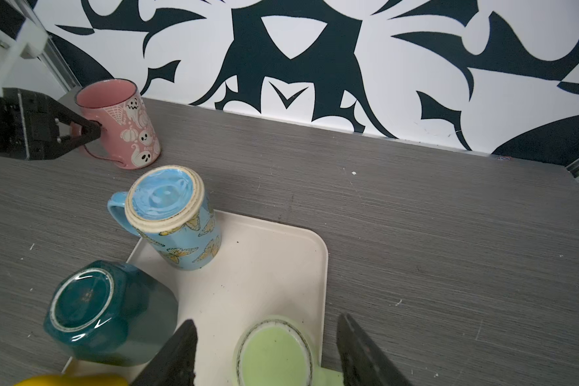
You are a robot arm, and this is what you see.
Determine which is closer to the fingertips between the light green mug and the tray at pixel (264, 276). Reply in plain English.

That's the light green mug.

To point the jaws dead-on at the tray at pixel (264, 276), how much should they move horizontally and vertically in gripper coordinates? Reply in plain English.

Move the gripper 0.3 cm to the left and 13.8 cm down.

